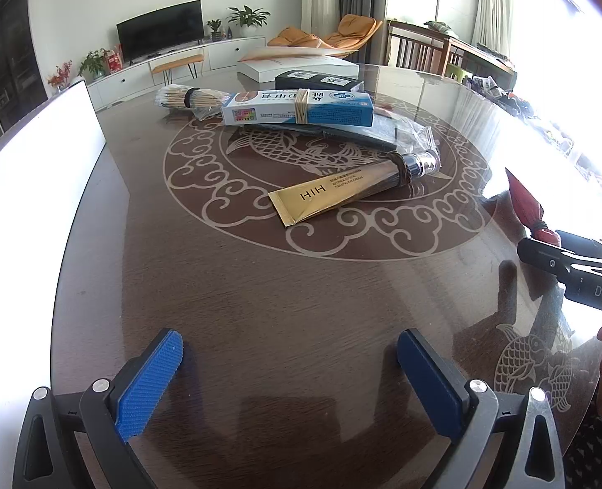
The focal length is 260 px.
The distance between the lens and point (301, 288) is 13.5 cm.
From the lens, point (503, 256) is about 15.5 cm away.
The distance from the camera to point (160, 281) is 13.3 cm.
